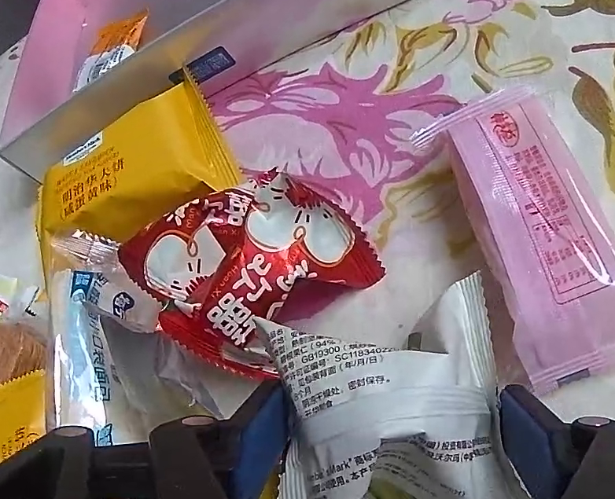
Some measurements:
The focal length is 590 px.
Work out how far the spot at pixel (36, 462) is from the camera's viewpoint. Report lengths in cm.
8.3 cm.
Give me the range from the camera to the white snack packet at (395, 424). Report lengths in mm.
116 mm.
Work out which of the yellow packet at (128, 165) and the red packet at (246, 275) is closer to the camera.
The red packet.
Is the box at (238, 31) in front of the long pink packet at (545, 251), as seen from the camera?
No.
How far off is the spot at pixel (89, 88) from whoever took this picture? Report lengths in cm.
26.4 cm.
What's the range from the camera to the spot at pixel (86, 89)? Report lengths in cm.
26.4 cm.
